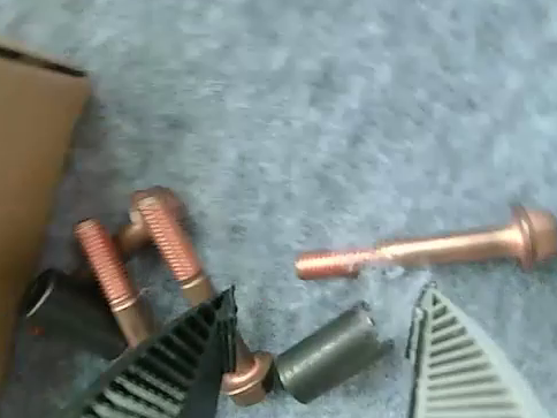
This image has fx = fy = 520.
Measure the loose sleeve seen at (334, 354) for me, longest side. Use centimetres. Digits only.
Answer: 3.5
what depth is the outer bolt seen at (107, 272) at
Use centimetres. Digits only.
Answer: 16.5
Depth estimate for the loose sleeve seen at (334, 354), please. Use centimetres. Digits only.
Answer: 15.8
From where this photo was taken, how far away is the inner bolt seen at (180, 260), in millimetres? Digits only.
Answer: 158
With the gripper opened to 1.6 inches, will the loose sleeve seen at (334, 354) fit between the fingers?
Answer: yes
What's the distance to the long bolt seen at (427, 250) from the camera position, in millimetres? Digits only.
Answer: 158
